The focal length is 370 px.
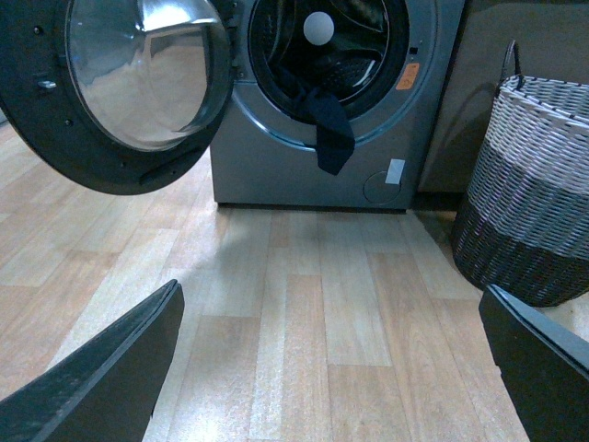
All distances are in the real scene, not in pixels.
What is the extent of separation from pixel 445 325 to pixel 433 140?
48.5cm

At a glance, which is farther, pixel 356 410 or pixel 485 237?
pixel 485 237

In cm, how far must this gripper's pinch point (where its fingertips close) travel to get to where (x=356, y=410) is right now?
62.2

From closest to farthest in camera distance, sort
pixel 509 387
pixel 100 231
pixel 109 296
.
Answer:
pixel 509 387, pixel 109 296, pixel 100 231

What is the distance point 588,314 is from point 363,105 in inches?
29.44

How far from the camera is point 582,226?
710mm

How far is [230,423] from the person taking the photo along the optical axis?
0.607m

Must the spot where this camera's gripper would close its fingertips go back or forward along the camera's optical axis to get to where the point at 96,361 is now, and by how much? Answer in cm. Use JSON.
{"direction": "back", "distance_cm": 3.2}

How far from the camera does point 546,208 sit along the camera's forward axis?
2.400ft

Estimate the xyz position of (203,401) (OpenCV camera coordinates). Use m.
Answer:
(-0.157, 0.304, 0.636)

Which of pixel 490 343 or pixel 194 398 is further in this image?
pixel 194 398

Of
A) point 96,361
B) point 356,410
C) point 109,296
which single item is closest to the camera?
point 96,361

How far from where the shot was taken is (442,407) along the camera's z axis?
64.9cm

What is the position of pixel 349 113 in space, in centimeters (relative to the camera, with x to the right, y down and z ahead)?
(14.3, -29.1, 95.1)

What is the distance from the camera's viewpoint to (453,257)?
1012mm

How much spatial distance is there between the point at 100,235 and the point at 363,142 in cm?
75.9

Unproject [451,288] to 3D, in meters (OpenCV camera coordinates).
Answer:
(0.395, 0.157, 0.919)

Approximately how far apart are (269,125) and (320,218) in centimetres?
33.5

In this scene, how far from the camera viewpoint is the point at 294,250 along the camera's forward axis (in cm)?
100.3

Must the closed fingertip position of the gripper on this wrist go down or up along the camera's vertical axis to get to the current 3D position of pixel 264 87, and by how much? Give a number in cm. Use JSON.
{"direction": "up", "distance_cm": 36.0}

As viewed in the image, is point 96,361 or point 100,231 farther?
point 100,231

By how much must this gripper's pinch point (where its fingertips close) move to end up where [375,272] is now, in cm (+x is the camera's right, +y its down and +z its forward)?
(19.8, 10.0, 84.8)

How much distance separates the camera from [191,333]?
29.69 inches

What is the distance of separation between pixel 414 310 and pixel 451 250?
298 millimetres

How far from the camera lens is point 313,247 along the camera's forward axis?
1020 millimetres

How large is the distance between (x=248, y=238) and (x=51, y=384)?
3.199 feet

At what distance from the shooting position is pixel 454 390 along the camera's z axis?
2.223 ft
